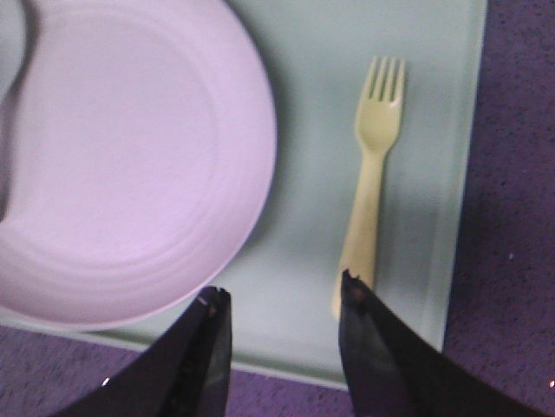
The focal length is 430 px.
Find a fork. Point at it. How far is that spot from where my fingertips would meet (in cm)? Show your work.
Where the fingertips would meet: at (285, 315), depth ~ 11.7 cm
Fork: at (380, 103), depth ~ 25.6 cm
Ahead = object depth - fingertip depth = 25.6 - 11.7 = 13.9 cm
Right of the fingertips ~ 6.0 cm
Down from the fingertips ~ -8.8 cm
Total distance = sqrt(ahead**2 + right**2 + down**2) = sqrt(13.9**2 + 6.0**2 + (-8.8)**2) = 17.5 cm
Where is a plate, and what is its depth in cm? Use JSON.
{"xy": [140, 123], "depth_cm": 26.3}
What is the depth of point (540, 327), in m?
0.252
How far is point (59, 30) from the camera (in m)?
0.266
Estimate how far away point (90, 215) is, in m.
0.264
